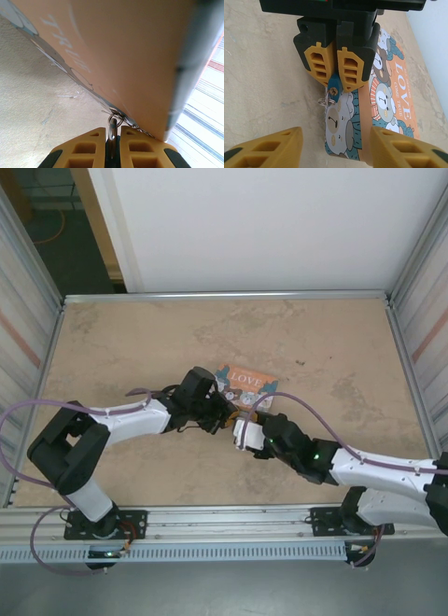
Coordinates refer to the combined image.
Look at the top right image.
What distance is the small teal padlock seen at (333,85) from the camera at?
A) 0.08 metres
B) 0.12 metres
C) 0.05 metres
B
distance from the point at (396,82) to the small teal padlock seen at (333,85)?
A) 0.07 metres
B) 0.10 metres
B
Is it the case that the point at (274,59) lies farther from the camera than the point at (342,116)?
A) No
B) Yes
B
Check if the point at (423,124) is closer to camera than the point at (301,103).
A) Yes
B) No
B
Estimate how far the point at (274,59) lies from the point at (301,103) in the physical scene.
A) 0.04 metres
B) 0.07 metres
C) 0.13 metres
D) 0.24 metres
B
